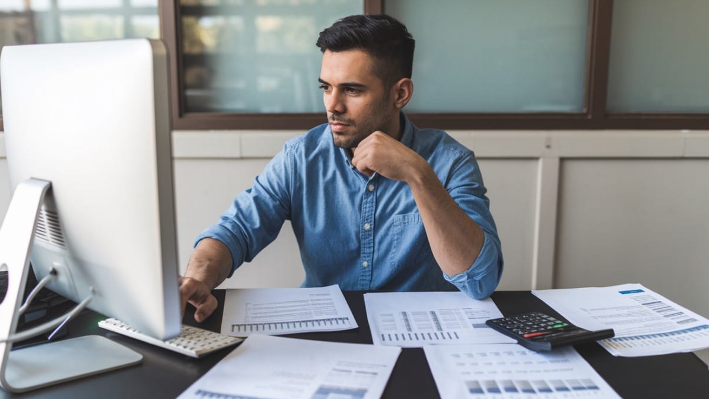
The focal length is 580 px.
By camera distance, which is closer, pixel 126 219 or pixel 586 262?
pixel 126 219

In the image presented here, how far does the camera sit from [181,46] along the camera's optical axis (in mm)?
2302

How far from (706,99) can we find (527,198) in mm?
861

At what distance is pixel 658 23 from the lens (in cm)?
233

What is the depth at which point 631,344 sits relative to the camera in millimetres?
981

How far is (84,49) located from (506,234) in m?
1.93

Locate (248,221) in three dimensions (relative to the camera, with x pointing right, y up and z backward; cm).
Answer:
(-28, -6, -151)

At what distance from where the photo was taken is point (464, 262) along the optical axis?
1230 millimetres

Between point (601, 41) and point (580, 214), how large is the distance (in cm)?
70

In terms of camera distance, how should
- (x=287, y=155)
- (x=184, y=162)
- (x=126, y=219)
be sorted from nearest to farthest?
1. (x=126, y=219)
2. (x=287, y=155)
3. (x=184, y=162)

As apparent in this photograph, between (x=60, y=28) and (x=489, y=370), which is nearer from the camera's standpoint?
(x=489, y=370)

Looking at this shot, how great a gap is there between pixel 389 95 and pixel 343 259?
46 cm

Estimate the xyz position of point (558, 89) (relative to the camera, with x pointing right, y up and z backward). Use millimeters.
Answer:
(848, 455, -2391)

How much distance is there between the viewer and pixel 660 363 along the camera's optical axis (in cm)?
92

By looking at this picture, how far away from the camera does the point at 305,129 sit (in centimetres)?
233

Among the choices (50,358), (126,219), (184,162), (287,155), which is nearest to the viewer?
(126,219)

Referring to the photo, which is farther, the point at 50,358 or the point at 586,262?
the point at 586,262

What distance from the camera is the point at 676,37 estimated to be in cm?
234

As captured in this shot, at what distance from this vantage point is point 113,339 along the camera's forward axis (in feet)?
3.28

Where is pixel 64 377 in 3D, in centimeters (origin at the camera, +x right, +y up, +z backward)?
(-43, -26, -85)

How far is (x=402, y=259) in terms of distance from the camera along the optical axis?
58.0 inches

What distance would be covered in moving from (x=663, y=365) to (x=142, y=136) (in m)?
0.85

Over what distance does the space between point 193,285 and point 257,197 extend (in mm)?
465
